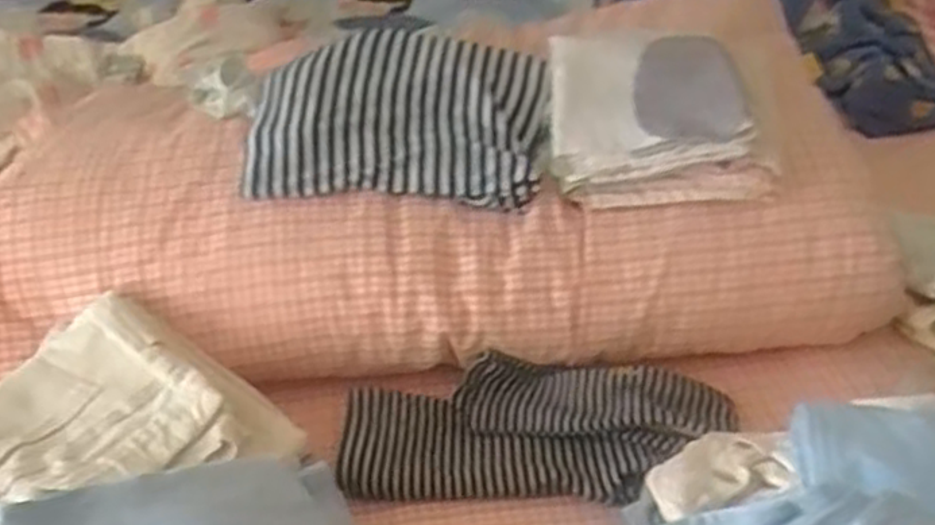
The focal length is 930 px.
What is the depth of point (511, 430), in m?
0.750
